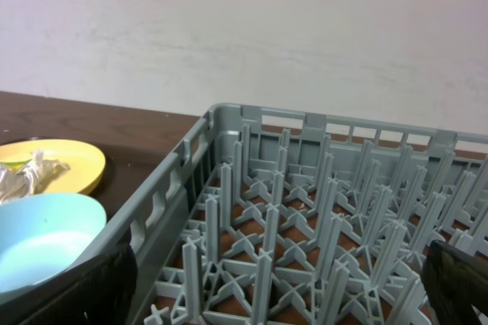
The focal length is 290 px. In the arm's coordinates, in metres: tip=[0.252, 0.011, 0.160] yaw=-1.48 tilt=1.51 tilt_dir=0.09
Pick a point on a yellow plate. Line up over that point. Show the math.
Yellow plate: pixel (77, 153)
Where the gripper would land: below the image
Offset right in the image: about -0.284 m
Offset up in the image: about 0.309 m
Image right, in the arm's axes = (cos(yaw), sin(yaw)) = (cos(-1.48), sin(-1.48)) = (0.091, -0.996)
Image up, in the arm's axes = (-sin(yaw), cos(yaw)) = (0.996, 0.091)
Move = offset right * image right + offset up * image up = -0.284 * (0.091, -0.996) + 0.309 * (0.996, 0.091) = (0.282, 0.311) m
Target = tip + move = (0.252, 0.011) + (0.282, 0.311) = (0.534, 0.322) m
Length of the move = sqrt(0.282^2 + 0.311^2) = 0.420 m
Lined up before the move (within 0.02 m)? 0.420 >= 0.02, so no
